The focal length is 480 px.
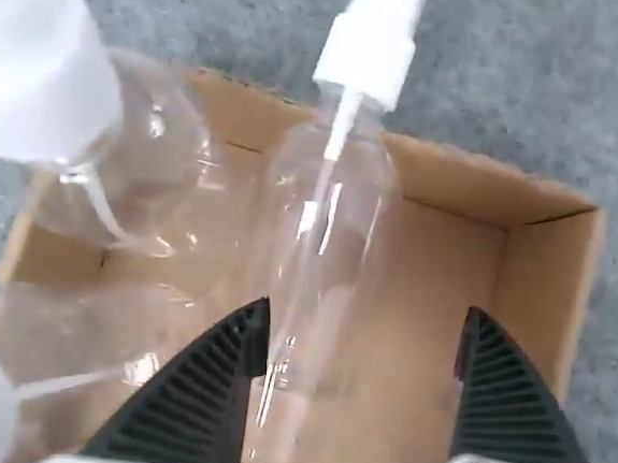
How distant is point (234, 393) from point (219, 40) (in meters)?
0.17

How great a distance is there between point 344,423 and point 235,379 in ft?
0.42

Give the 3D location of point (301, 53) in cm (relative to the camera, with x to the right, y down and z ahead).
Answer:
(-0.3, -8.1, 22.3)

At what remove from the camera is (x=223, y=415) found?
0.305 feet

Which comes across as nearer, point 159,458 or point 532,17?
point 159,458

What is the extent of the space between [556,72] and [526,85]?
1.6cm

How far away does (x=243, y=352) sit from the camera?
0.11 meters

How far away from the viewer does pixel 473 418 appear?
3.54 inches

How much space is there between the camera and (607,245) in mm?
211

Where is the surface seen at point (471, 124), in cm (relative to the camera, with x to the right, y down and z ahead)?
(7.2, -4.8, 21.5)

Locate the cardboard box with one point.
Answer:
[533,211]

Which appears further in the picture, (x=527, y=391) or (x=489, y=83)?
(x=489, y=83)

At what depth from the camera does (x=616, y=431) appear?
0.655 ft

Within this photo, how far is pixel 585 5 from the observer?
0.22 metres

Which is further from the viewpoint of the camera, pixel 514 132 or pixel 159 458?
pixel 514 132

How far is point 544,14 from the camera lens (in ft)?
0.72

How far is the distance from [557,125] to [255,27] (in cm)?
14.3

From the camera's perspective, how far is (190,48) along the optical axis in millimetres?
224

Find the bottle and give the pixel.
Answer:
[324, 218]
